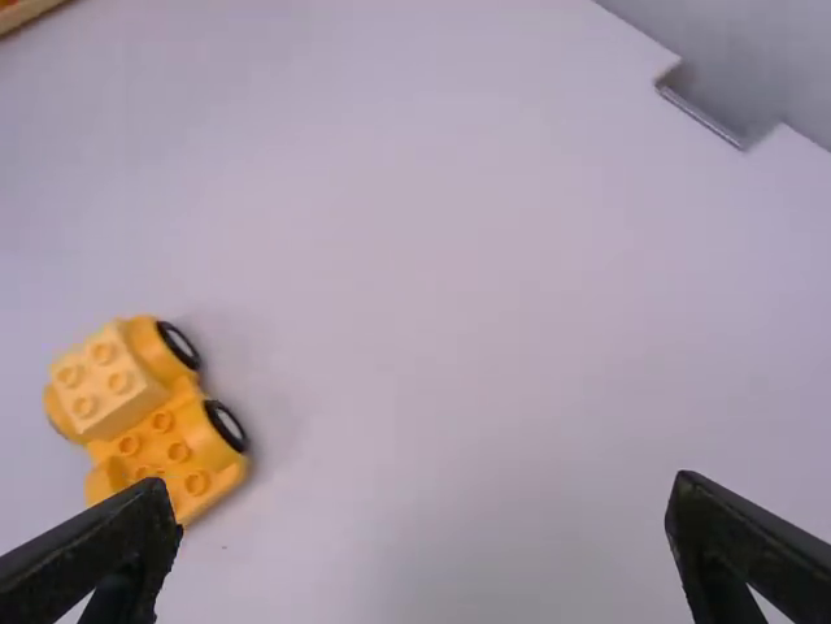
To grab the paler block, do I steer left or right?
A. left
B. right
A. left
Could you tell me how far to the left or right the little yellow car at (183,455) is from the fingers?
A. right: 10 centimetres
B. left: 10 centimetres
B. left: 10 centimetres
How far forward of the tool tip is the little yellow car, along the tool axis?
A. 54 centimetres
B. 17 centimetres
C. 30 centimetres
D. 9 centimetres
D. 9 centimetres
